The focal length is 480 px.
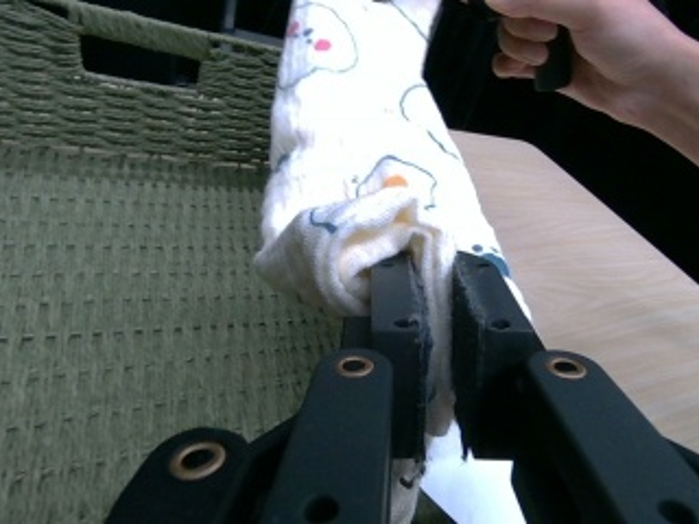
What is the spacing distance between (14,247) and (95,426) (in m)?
0.140

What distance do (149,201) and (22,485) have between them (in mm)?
219

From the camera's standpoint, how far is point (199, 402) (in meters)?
0.263

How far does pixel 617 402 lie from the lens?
0.195 feet

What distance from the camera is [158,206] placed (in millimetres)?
377

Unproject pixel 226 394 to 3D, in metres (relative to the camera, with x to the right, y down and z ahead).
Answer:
(-0.068, 0.074, 0.271)

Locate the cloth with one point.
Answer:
(363, 197)

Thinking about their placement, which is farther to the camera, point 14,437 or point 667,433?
point 667,433

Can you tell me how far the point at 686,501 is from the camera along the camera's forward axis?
44mm

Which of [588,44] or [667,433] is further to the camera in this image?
[667,433]

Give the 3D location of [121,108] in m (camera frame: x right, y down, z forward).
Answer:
(-0.179, -0.121, 0.387)

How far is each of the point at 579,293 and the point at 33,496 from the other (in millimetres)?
454

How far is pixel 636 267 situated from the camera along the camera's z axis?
54.5 centimetres

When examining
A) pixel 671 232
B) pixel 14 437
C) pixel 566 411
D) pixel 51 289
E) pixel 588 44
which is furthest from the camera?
pixel 671 232

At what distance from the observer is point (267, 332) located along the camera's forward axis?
0.311 metres

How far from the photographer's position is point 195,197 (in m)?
0.399

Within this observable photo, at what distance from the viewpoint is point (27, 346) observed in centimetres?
26.1

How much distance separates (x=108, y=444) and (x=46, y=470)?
2.4cm
